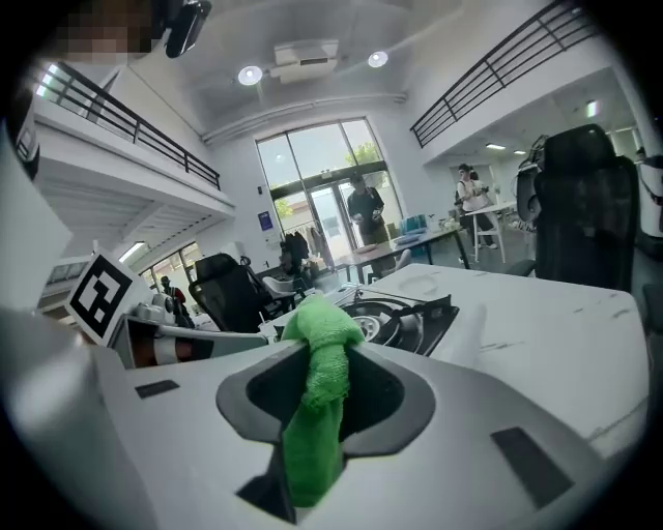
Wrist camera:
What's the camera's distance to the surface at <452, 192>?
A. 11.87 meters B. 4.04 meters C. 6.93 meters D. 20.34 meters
B
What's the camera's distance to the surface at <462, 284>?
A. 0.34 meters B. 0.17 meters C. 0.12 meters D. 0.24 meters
A
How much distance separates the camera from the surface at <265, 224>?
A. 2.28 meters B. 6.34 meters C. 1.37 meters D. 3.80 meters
D
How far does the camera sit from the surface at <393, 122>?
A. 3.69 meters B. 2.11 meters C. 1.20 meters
A
